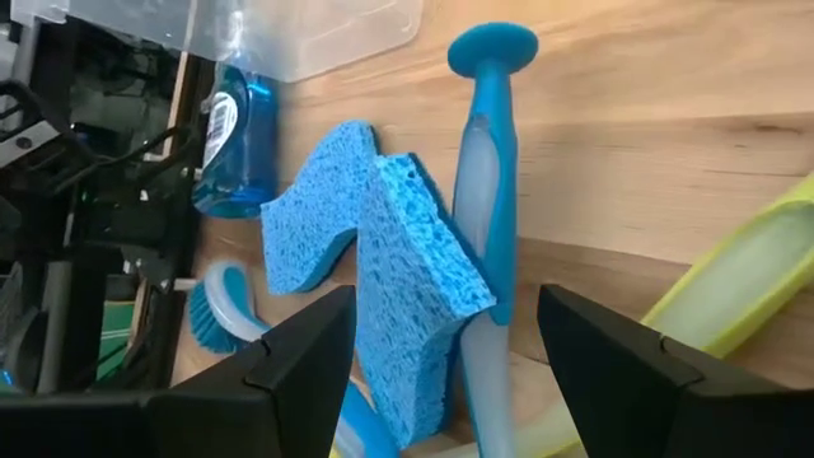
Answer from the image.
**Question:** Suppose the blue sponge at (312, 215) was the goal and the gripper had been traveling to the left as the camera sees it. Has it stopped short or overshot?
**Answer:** stopped short

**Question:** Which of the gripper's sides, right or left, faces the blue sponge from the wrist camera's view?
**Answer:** left

